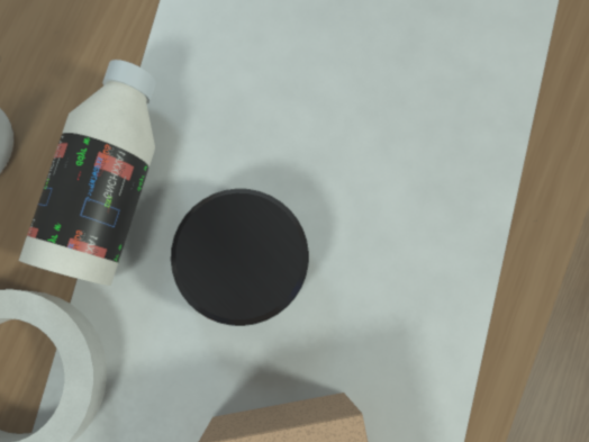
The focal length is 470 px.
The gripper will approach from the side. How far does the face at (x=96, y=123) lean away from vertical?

88°.

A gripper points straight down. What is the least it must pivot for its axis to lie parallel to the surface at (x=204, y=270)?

90°.

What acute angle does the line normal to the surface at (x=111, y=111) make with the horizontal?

59°.

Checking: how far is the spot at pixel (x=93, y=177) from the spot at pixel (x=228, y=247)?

3 inches.

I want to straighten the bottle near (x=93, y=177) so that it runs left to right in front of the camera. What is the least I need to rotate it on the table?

74°.

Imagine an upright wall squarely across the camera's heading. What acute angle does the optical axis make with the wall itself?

11°.

